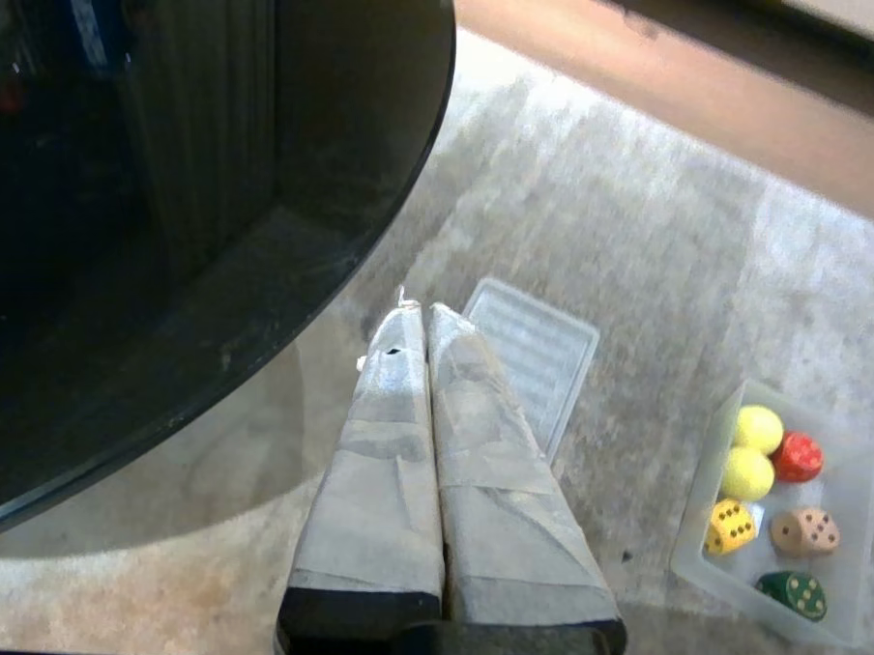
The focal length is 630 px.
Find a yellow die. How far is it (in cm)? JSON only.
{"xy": [731, 532], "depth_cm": 71.5}
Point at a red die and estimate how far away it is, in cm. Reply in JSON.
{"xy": [800, 455], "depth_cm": 77.4}
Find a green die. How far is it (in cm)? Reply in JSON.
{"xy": [791, 587], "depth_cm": 68.9}
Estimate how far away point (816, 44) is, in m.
1.365
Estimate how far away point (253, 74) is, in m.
0.421
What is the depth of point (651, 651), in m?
0.689
